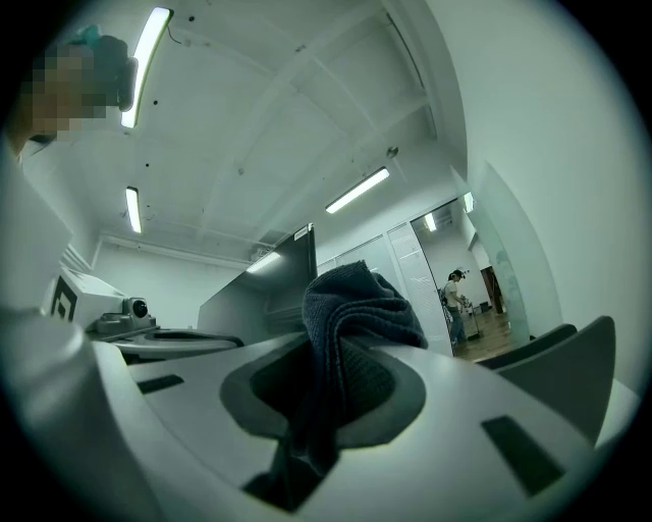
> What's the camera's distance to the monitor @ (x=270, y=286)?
0.19 meters
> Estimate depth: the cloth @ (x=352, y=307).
0.10 meters
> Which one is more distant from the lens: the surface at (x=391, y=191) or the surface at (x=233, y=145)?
The surface at (x=391, y=191)
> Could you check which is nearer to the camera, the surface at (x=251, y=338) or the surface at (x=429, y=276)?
The surface at (x=251, y=338)
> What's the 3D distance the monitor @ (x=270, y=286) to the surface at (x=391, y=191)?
3.13 meters
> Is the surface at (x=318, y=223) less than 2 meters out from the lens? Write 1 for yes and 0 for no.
0
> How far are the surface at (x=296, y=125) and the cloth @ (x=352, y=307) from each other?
2.64 meters
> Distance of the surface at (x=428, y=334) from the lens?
1.86 meters
